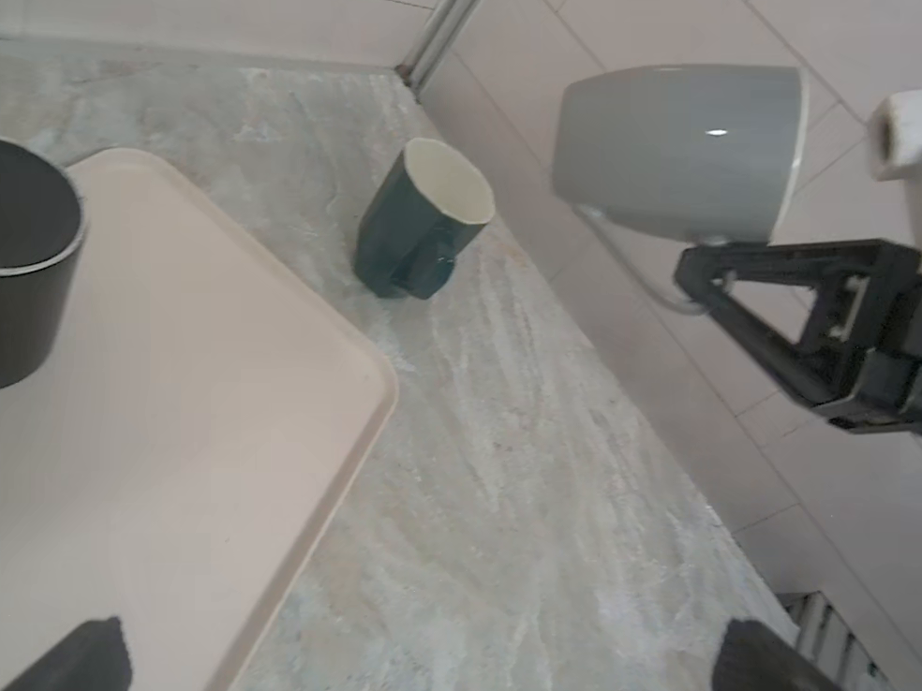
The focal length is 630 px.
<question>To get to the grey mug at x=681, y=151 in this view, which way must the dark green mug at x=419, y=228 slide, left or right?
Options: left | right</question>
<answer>right</answer>
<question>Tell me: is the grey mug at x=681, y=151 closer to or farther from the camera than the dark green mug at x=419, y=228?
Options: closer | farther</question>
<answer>closer</answer>
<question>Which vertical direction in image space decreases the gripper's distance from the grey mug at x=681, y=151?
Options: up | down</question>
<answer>up</answer>
